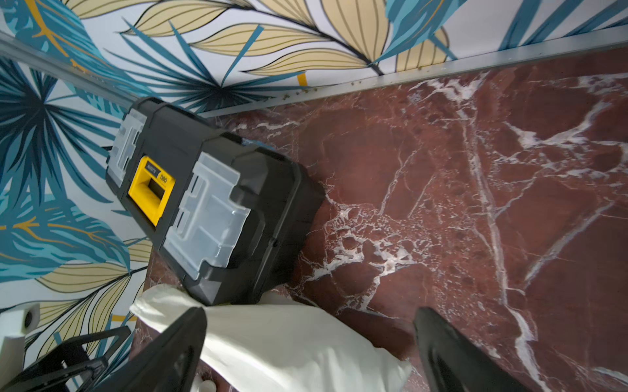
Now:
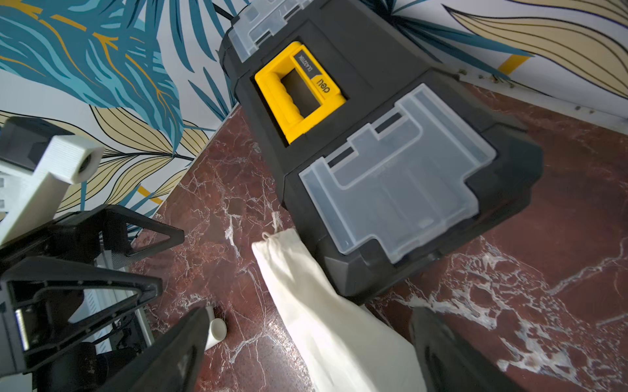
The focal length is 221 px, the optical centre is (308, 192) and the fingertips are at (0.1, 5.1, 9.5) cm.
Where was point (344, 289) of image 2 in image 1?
[211, 300]
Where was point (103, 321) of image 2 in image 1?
out of view
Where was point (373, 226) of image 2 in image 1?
[202, 253]
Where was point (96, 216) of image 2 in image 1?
[53, 352]
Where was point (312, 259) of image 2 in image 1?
[182, 295]
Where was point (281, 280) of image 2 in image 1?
[155, 320]
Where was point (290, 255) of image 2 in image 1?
[155, 301]
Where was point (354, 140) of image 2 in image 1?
[182, 205]
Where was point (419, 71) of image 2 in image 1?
[199, 145]
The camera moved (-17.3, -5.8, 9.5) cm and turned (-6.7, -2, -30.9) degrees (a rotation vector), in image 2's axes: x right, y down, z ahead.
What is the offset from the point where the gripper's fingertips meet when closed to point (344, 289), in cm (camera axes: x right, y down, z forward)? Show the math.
Same point in image 1: (211, 300)
Lens distortion: small
Without the rotation = (211, 300) rotated by (6.7, 2, 30.9) degrees = (190, 211)
Parallax in x = 190 - 344 = -154 px
Pixels from centre = 190 - 308 = -118 px
Depth = (focal length × move right - pixels from centre × move ahead) / parallax = (221 × (-17.3) - (-118) × 9.5) / (-154) = (-3823.3 - (-1121)) / (-154) = -2702.3 / (-154) = 17.5 cm
Right of the camera ≈ 2.9 cm
Down from the camera ≈ 7.2 cm
Offset = (right, down, depth) - fingertips = (2.9, 7.2, 17.5) - (0.1, 5.1, 9.5) = (2.8, 2.1, 8.0) cm
Between the fingers? no
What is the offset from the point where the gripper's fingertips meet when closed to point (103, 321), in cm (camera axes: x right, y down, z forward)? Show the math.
Same point in image 1: out of view, so can't triangulate
Estimated depth ≈ 16.3 cm
Right of the camera ≈ -15.2 cm
Down from the camera ≈ 8.9 cm
Offset = (right, down, depth) - fingertips = (-15.2, 8.9, 16.3) - (0.1, 5.1, 9.5) = (-15.3, 3.8, 6.8) cm
Between the fingers? no
